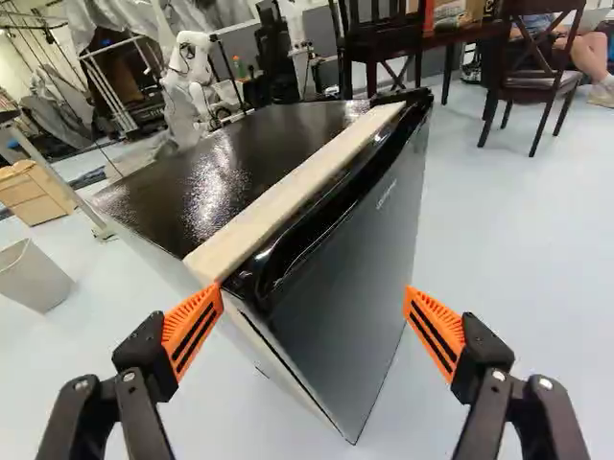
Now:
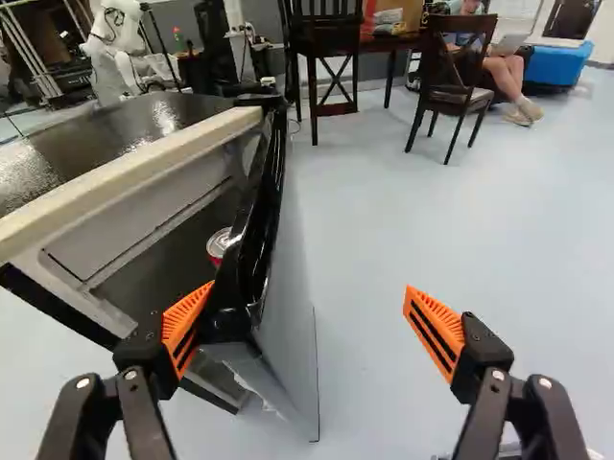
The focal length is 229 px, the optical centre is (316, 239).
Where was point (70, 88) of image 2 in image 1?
[144, 122]
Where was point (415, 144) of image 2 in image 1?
[489, 137]
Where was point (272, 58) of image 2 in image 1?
[325, 71]
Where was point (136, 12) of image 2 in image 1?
[206, 44]
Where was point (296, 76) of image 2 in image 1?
[350, 84]
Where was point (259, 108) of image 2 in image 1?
[403, 103]
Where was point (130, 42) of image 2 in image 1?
[201, 73]
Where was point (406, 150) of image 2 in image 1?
[479, 145]
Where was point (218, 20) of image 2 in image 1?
[276, 42]
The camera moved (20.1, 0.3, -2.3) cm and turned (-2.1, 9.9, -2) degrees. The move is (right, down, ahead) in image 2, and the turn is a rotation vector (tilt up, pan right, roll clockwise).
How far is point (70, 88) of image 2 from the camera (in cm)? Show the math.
In image 1: (144, 122)
Lens distortion: too large to triangulate
Depth by eye ~ 391.1 cm
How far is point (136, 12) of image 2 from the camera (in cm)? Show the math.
In image 1: (206, 44)
Lens distortion: too large to triangulate
Depth by eye ~ 163.8 cm
